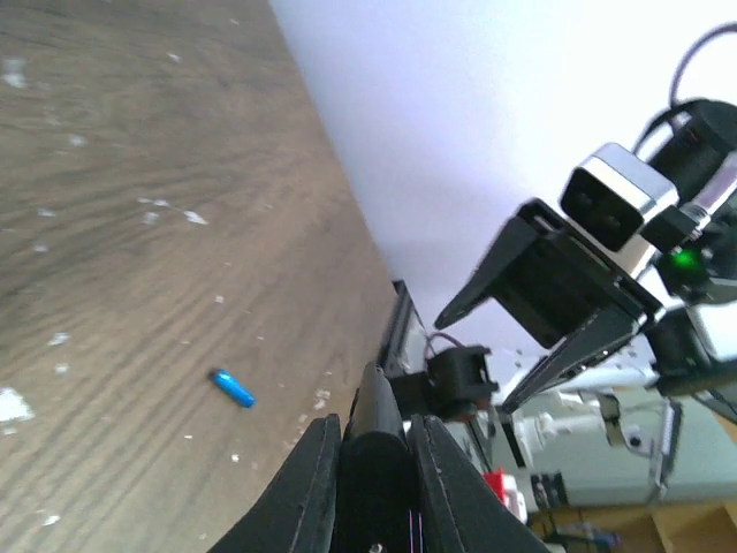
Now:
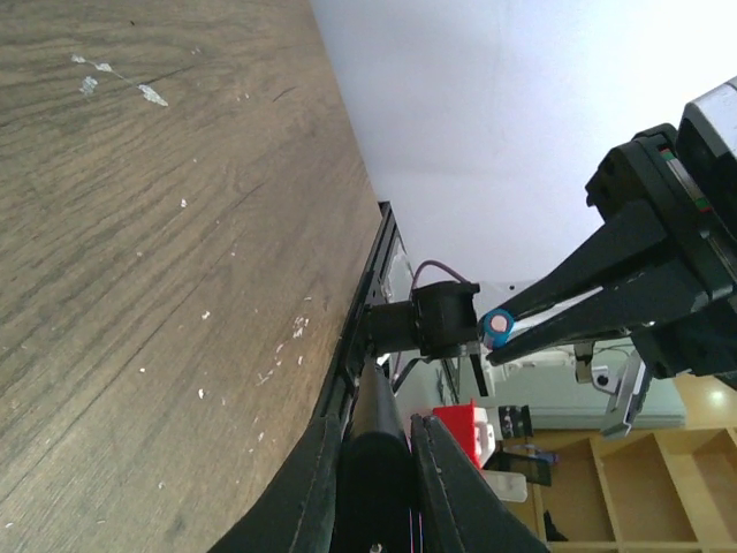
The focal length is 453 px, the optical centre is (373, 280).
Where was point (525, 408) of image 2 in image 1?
[558, 475]
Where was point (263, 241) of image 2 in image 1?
[286, 325]
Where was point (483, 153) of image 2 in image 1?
[484, 231]
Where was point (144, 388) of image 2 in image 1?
[190, 453]
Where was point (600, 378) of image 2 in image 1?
[633, 440]
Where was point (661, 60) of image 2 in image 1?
[632, 139]
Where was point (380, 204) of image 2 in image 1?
[394, 283]
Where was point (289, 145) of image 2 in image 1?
[306, 242]
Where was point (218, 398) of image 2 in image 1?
[249, 462]
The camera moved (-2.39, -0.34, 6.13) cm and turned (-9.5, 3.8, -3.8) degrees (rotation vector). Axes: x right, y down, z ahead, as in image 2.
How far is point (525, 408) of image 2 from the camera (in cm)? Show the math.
In image 1: (558, 475)
Lens distortion: small
With the camera's turn undone = (558, 475) rotated by (9.5, -3.8, 3.8) degrees = (505, 398)
Parallax in x = 505 - 525 = -20 px
Pixels from centre = 505 - 373 = 132 px
Depth = (focal length · move right - pixels from centre · move ahead) / parallax = (453 · (-2.39) - 132 · 6.13) / (-20) = (-1082.67 - 809.16) / (-20) = -1891.83 / (-20) = 94.6 cm
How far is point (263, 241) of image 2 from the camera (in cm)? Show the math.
In image 1: (286, 325)
Lens distortion: small
With the camera's turn undone = (286, 325) rotated by (9.5, -3.8, 3.8) degrees = (254, 243)
Parallax in x = 254 - 263 = -9 px, too small to triangulate
Depth ≈ 39.6 cm
